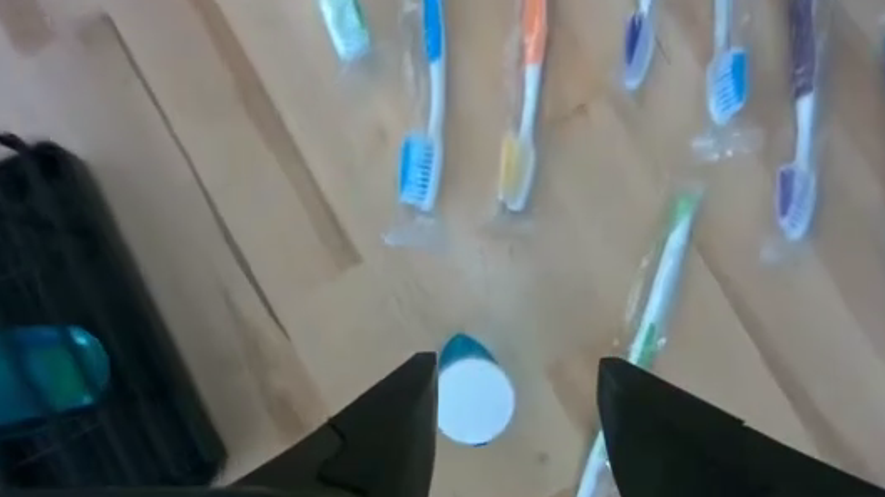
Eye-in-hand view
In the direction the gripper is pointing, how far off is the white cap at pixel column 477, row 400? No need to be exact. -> 2 in.
